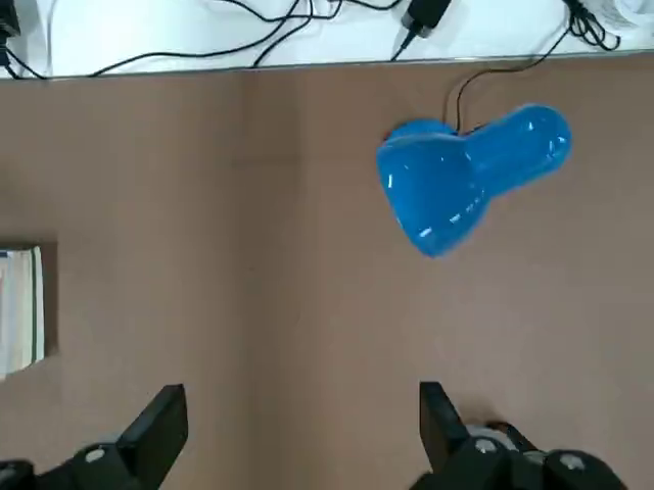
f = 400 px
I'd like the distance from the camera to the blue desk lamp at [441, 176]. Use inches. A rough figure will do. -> Around 12 inches.
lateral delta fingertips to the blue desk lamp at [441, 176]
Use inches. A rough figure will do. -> Approximately 4 inches to the right.
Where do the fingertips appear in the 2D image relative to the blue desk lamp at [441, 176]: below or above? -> The fingertips appear below the blue desk lamp at [441, 176] in the 2D image.
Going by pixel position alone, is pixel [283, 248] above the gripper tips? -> Yes.
